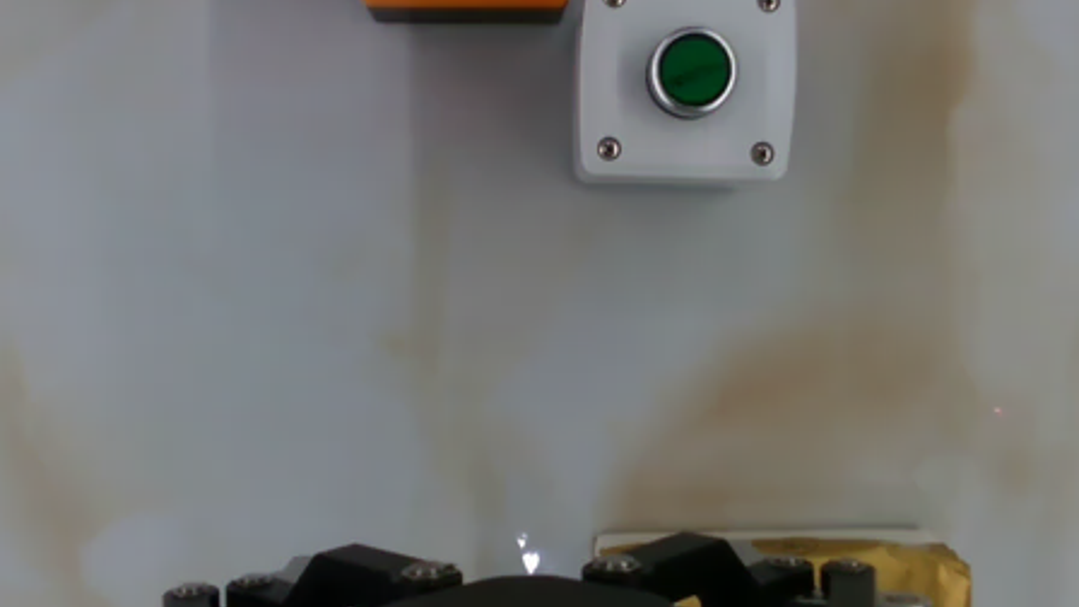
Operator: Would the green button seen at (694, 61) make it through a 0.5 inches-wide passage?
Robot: no
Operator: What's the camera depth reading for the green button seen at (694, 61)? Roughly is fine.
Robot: 14 inches
